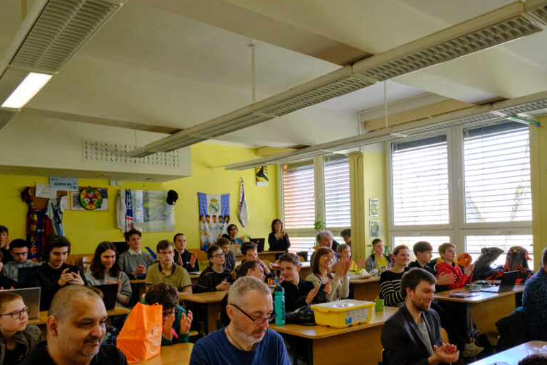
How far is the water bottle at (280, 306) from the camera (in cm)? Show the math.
Opposite edges: (278, 287), (280, 325)
Real size ≈ 28.6 cm
Size in the image = √((280 - 278)² + (325 - 287)²) = 38 px
Focal length ≈ 470 px
Depth = focal length × real size / size in the image = 470 × 28.6 / 38 = 353.7 cm
